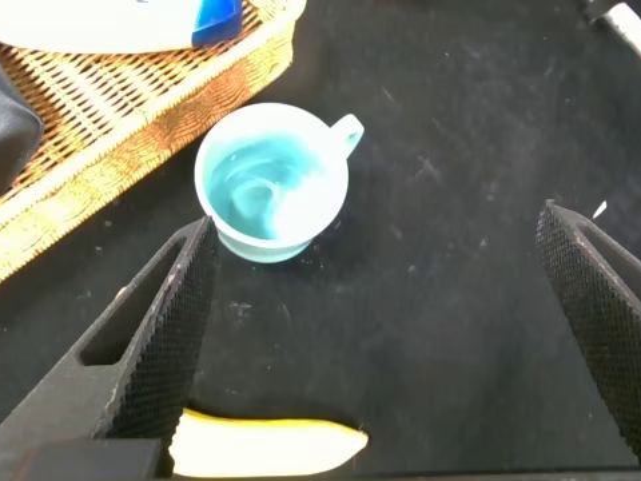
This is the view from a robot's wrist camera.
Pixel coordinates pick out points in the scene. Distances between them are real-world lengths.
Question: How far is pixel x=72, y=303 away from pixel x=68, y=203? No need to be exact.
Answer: Approximately 7 cm

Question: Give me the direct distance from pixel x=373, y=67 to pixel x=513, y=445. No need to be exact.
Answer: Approximately 32 cm

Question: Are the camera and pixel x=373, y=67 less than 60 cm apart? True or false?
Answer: True

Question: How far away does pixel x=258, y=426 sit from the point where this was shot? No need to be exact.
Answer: Approximately 27 cm

